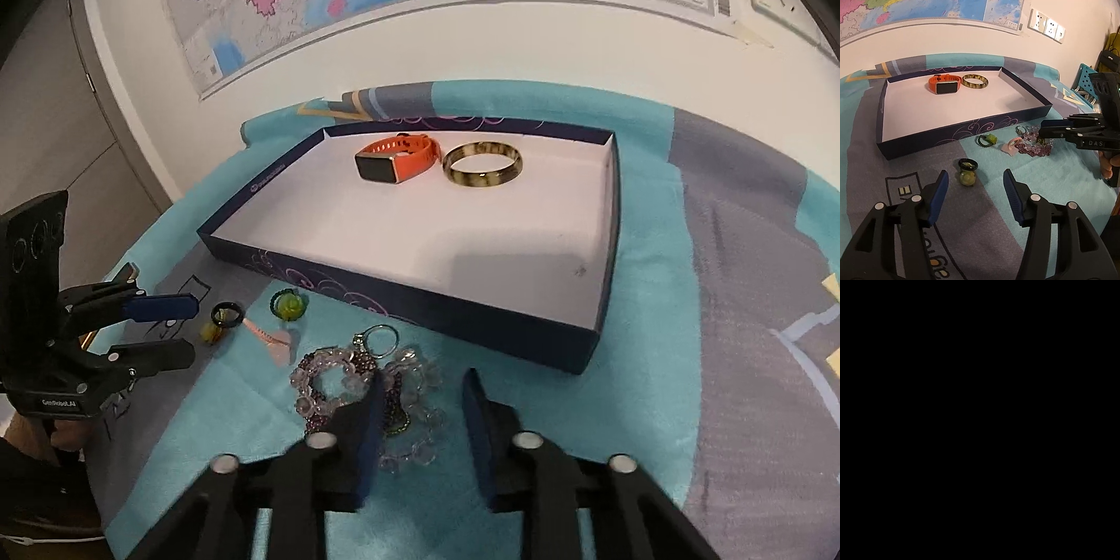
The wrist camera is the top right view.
Is the yellow-green stone @ (x=967, y=172) farther from the camera than the shallow dark-blue tray @ (x=952, y=138)? Return a boolean.
=> False
From where this photo was taken, how far away is point (x=908, y=215)?
=> It's roughly 2.2 in from the lens.
How far is point (x=1073, y=90) from me, looking through this camera?
=> Around 28.3 in.
farther from camera: point (x=920, y=206) or point (x=970, y=90)?
=> Point (x=970, y=90).
Point (x=908, y=182) — depth?
=> Approximately 4.8 in.
Out of point (x=1051, y=59) and point (x=1021, y=54), which one is the farther away?
=> Point (x=1051, y=59) is the farther one.
distance the yellow-green stone @ (x=967, y=172) and the shallow dark-blue tray @ (x=952, y=138)
=> About 2.0 in.
Using depth, how far is point (x=970, y=90) from point (x=1073, y=90)?
=> Close to 34.1 in.
